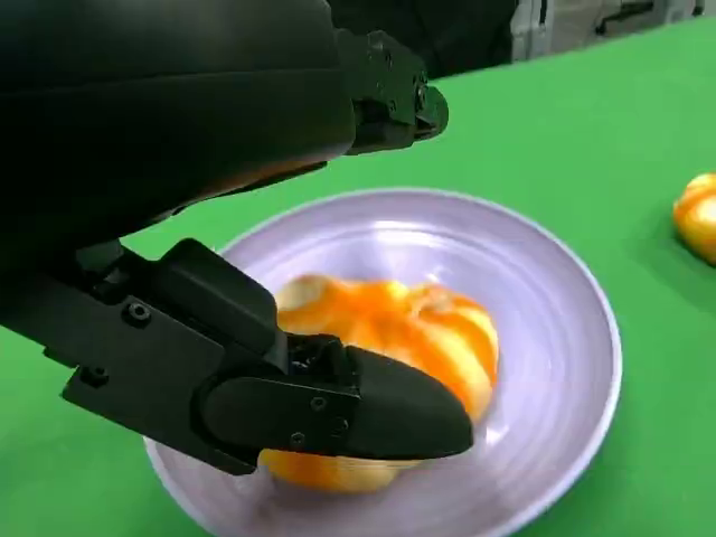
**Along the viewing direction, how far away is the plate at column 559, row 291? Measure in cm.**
19.8 cm

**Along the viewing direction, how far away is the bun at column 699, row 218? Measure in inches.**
8.5 in

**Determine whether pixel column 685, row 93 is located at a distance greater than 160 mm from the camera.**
yes

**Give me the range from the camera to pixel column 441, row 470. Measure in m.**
0.157 m

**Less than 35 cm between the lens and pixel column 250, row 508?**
yes

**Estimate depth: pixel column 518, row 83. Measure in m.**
0.451 m

